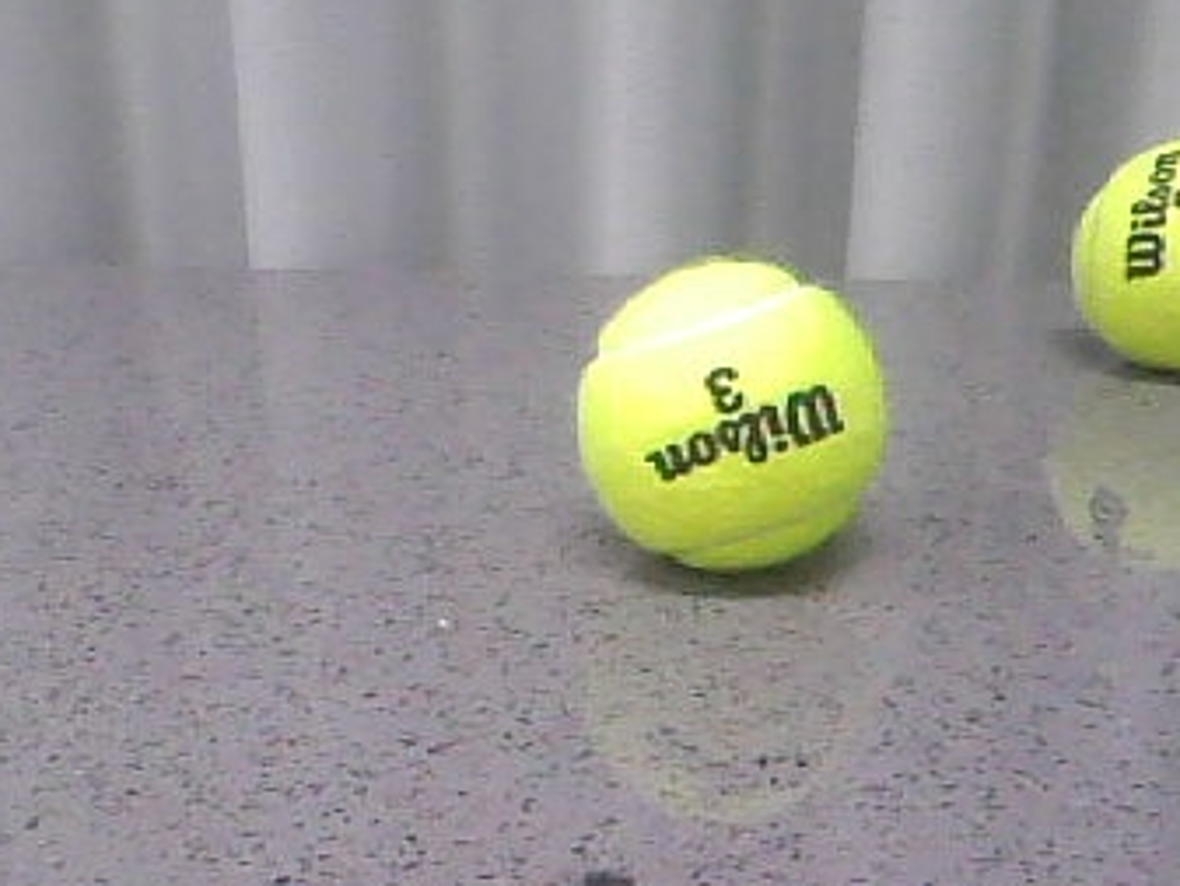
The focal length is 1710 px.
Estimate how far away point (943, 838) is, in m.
0.285
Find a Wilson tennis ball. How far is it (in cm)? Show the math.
Pixel: (730, 390)
Endpoints: (733, 260), (733, 569)
Apparent size = 569 - 260 = 309 px
Actual size ≈ 6.6 cm
Depth = focal length × actual size / apparent size = 1710 × 6.6 / 309 = 36.5 cm
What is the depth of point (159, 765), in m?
0.311
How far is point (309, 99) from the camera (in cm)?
63.0
